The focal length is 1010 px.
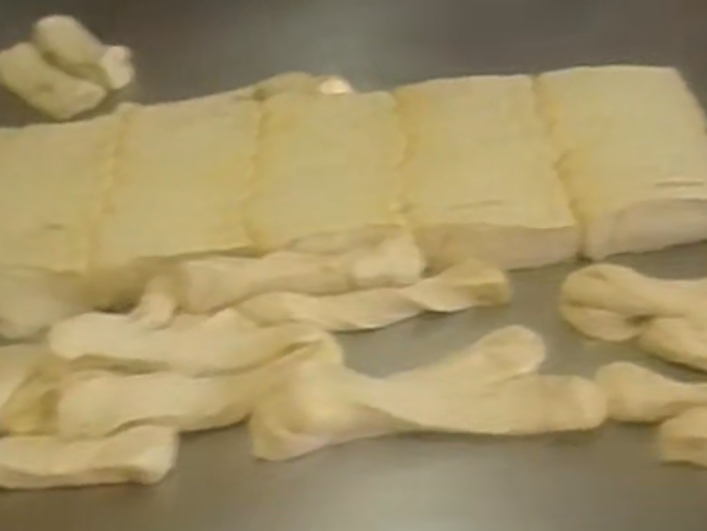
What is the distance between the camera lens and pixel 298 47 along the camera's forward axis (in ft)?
5.340

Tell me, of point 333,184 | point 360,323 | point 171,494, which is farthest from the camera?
point 333,184

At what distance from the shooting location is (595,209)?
2.167 feet

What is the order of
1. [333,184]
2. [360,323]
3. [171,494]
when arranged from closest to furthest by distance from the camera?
[171,494]
[360,323]
[333,184]

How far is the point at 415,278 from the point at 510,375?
0.335 ft

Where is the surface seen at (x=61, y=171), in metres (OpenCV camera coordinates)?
(-0.209, -0.067, 0.721)

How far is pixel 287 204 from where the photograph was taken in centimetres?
67.8

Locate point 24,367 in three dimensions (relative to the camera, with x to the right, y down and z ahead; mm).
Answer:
(-191, 59, 584)

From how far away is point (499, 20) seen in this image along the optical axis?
5.007 feet

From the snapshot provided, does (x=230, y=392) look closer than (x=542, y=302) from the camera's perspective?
Yes

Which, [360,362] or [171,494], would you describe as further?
[360,362]

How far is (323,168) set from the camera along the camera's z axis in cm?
70.6

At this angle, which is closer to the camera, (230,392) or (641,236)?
(230,392)

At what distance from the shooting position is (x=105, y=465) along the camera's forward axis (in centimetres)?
54.2

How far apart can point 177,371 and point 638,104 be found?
389 millimetres

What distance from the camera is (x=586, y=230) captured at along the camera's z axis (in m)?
0.657

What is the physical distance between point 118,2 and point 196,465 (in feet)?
3.837

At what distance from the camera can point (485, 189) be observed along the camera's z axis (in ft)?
2.251

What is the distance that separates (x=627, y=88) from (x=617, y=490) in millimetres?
320

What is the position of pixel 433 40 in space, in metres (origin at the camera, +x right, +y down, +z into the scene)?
(0.125, -0.352, 1.574)

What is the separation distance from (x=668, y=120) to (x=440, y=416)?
0.312 meters

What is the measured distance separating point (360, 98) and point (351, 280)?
0.204 m

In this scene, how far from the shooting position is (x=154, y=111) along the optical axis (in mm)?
791
